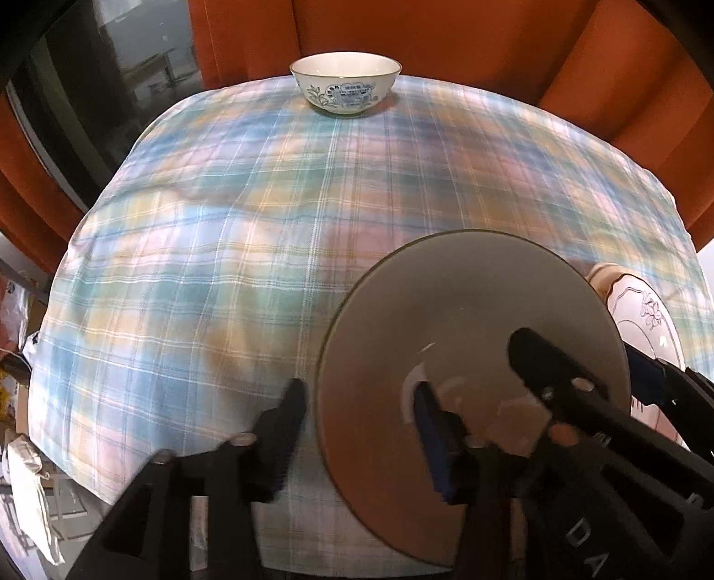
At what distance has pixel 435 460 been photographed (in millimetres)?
74

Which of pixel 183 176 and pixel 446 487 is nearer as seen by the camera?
pixel 446 487

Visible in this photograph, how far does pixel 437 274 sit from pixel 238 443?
94 millimetres

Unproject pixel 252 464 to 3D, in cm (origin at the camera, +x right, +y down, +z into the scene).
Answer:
(-3.1, 5.0, 6.6)

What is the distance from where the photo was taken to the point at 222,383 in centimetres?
15.5

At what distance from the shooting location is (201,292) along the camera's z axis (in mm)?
182

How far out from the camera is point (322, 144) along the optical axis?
26.3cm

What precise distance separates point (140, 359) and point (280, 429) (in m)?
0.156

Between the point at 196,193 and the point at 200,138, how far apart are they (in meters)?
0.122

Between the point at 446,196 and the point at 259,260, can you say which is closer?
the point at 259,260

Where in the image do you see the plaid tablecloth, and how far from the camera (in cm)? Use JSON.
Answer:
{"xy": [217, 269], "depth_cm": 19.1}

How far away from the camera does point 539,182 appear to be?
10.34 inches

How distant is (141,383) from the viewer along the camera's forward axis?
150mm

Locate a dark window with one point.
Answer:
[103, 86]

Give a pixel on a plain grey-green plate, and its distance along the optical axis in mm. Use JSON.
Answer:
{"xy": [446, 324], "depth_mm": 119}

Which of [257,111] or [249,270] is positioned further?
[257,111]

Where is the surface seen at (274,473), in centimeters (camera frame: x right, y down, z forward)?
(-2.3, 5.0, 6.4)

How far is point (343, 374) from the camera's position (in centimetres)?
9.1

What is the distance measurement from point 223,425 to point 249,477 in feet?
0.334

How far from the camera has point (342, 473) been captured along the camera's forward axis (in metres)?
0.075
